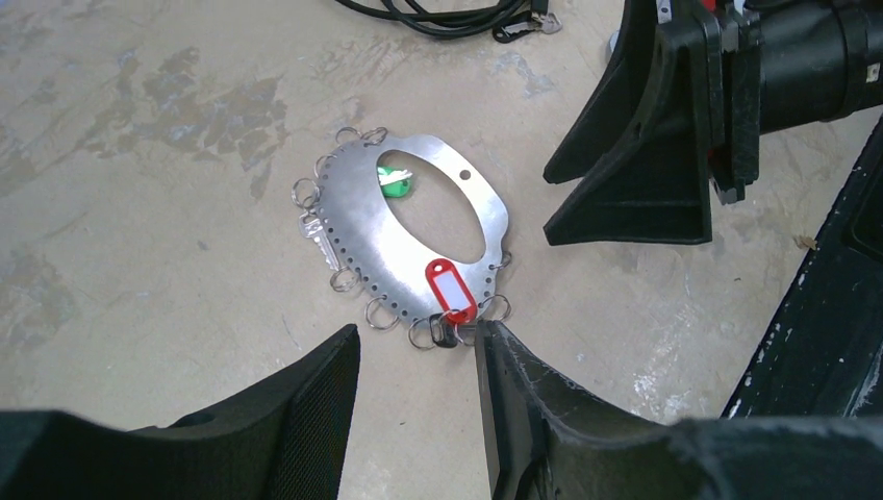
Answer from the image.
<question>Side offset from my fingertips to the red-headed key located at (449, 286)?</question>
<answer>right 0.009 m</answer>
<question>Lateral shift needed to align the end effector with the small silver key located at (310, 228)?</question>
<answer>left 0.097 m</answer>
<question>In gripper-forward terms, how far away is the small silver key located at (310, 228) from the tips?</question>
<answer>~0.162 m</answer>
<question>Could you estimate how far the red-headed key located at (449, 286) is from the camera?</question>
<answer>~0.310 m</answer>
